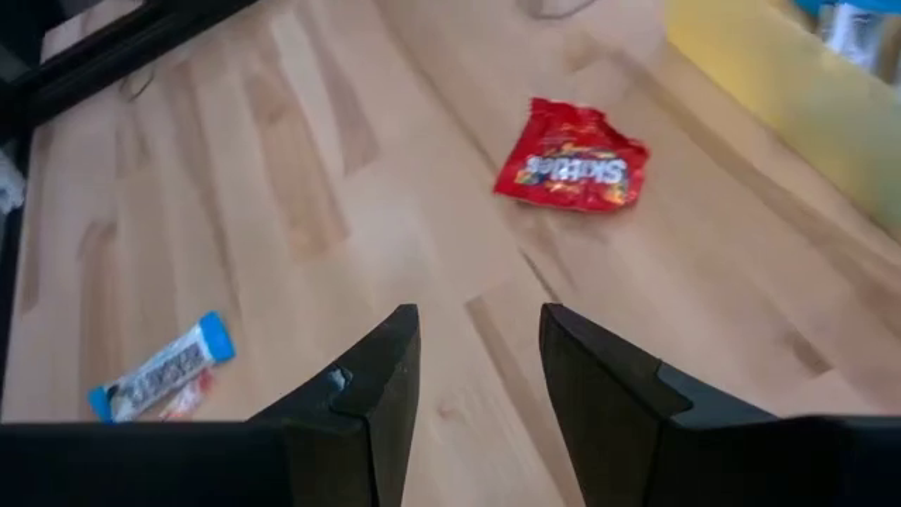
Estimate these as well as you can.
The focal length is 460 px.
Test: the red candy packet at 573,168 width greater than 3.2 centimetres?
yes
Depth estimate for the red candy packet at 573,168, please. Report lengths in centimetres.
27
